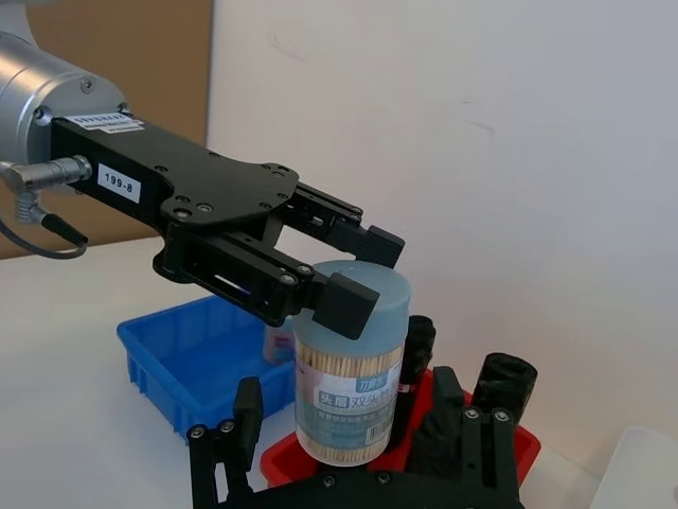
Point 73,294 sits 62.6 cm from the camera.
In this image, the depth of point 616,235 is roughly 42.7 cm.
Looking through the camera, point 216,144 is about 87.2 cm away.
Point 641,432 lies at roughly 40.2 cm from the camera.
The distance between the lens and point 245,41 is 75.2 cm.
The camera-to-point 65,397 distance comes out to 46.2 cm.
